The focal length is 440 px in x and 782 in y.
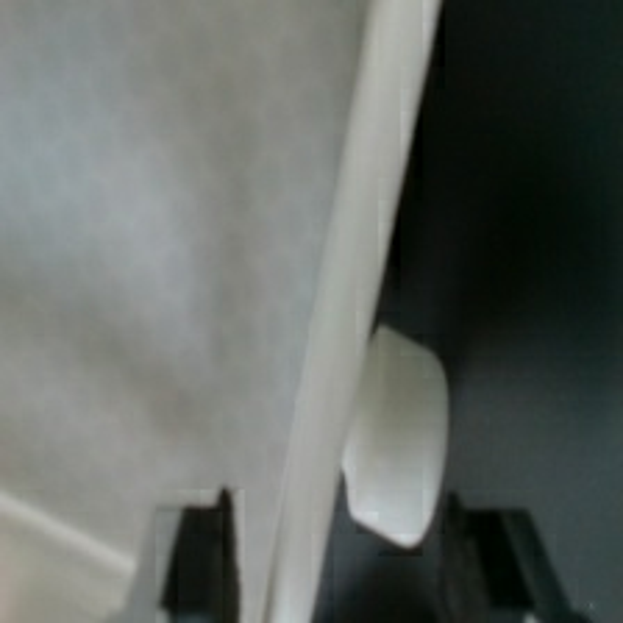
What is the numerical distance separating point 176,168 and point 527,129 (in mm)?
71

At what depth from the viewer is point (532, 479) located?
0.335 feet

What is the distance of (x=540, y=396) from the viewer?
0.098m

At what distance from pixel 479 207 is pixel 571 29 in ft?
0.081

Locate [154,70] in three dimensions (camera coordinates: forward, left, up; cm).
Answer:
(8.8, 3.2, 2.7)

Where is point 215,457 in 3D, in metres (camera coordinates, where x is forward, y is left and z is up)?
(0.104, 0.024, -0.020)

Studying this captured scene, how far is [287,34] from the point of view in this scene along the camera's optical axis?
86 mm

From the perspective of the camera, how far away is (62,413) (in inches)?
4.08

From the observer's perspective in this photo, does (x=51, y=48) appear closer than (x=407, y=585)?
Yes

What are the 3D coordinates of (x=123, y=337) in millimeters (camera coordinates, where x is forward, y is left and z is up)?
(99, 43, -4)

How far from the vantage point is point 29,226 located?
0.313ft

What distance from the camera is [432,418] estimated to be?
0.070 m

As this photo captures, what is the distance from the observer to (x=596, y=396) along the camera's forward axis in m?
0.098

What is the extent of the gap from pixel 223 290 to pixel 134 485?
3.7 cm

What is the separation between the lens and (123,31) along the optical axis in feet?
0.286

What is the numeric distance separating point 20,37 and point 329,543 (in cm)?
9.1

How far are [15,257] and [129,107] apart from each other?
0.033 metres

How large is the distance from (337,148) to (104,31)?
48 millimetres

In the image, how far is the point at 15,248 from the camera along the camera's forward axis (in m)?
0.096
